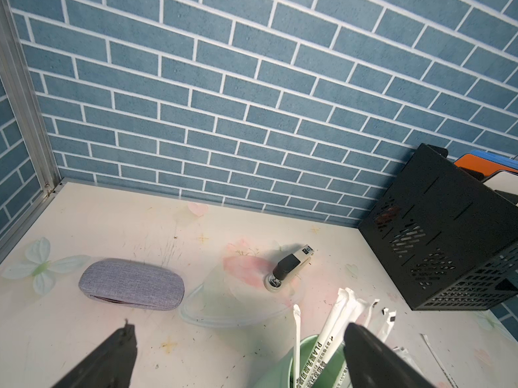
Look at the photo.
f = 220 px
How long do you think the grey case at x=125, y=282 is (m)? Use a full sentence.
The estimate for the length of the grey case at x=125, y=282 is 0.160 metres.
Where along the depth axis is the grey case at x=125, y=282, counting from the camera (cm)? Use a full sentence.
Seen from the camera, the grey case at x=125, y=282 lies at a depth of 35.8 centimetres.
